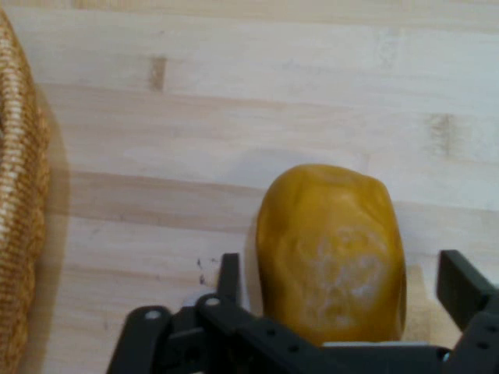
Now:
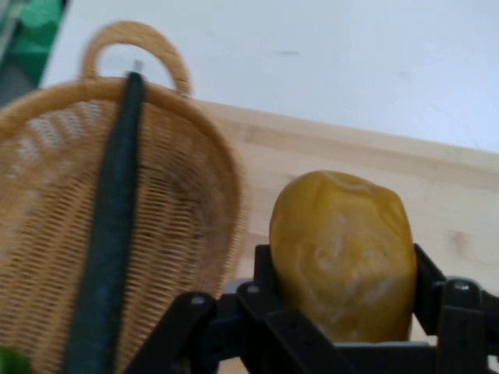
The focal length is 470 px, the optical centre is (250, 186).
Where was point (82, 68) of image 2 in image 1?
out of view
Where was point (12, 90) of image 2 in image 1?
out of view
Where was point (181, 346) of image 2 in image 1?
on the gripper
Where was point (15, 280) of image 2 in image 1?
out of view
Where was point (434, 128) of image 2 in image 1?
out of view
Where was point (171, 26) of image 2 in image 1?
out of view
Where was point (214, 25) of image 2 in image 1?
out of view
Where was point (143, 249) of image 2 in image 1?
out of view
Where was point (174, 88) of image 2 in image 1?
out of view
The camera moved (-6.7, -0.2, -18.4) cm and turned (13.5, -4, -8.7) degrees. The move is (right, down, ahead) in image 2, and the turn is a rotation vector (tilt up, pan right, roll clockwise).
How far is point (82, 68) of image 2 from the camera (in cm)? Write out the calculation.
In image 1: out of view, so can't triangulate
Depth by eye ≈ 43.6 cm
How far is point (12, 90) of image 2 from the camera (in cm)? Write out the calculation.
In image 1: out of view, so can't triangulate
Depth by eye ≈ 76.1 cm
